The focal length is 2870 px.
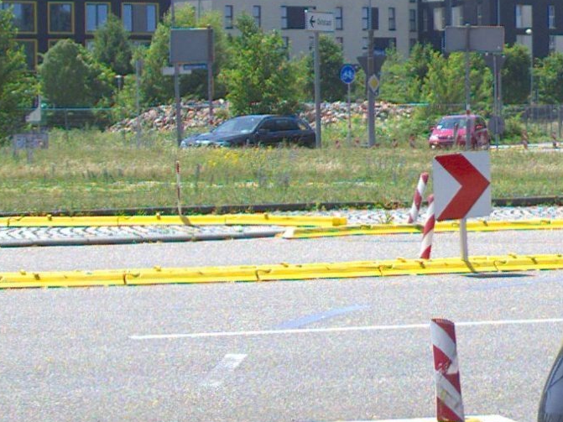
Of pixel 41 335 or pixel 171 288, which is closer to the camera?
pixel 41 335

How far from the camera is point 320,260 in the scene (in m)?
23.9

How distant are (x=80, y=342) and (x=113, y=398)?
8.72 feet

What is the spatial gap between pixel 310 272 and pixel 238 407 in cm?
759

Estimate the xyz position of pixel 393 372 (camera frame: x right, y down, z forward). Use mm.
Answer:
(606, 869, 15572)

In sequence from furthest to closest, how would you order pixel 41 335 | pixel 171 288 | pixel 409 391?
1. pixel 171 288
2. pixel 41 335
3. pixel 409 391

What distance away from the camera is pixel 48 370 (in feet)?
51.5

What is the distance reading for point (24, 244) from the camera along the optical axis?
25552 millimetres

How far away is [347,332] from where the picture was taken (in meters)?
17.6

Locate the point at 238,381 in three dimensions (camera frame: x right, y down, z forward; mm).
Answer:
(-224, 884, 15135)

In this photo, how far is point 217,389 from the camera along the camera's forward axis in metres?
14.8

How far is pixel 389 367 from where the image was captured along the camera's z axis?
15645 millimetres

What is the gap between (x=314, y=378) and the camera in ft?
49.9

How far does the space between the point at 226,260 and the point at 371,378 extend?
28.6 ft

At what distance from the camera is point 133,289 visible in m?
21.0

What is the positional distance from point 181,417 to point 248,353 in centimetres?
285

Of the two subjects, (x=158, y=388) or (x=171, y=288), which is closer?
(x=158, y=388)

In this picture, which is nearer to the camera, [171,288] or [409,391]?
[409,391]

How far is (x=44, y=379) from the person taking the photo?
15.1m

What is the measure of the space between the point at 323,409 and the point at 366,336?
354 cm

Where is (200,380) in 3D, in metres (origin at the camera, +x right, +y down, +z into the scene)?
(-0.43, 0.88, 15.14)

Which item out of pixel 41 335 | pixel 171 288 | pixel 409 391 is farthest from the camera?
pixel 171 288

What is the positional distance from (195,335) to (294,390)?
2898mm
